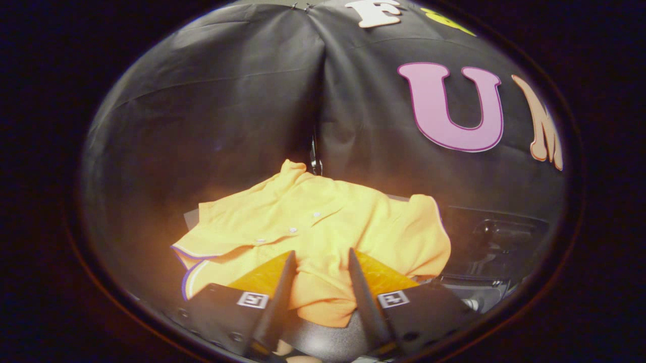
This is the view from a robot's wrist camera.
Give me the range from the camera to the spot at (430, 123).
=> 0.360 m
how far between the spot at (245, 110) and the small metal clip near (315, 159)
=> 0.326 m
The spot at (448, 94) vs the small metal clip near (315, 159): is the first one farther from the camera? Yes or no?
=> no
Pick the nearer of the spot at (214, 121) and the spot at (384, 149).
=> the spot at (214, 121)
Work out how far the spot at (214, 121) is from the spot at (310, 69).
=> 0.329 m
For this image, determine the depth of the spot at (310, 69).
=> 0.374 m
What is the Euclidean distance between the spot at (430, 123) and the spot at (331, 92)?
=> 0.327 m
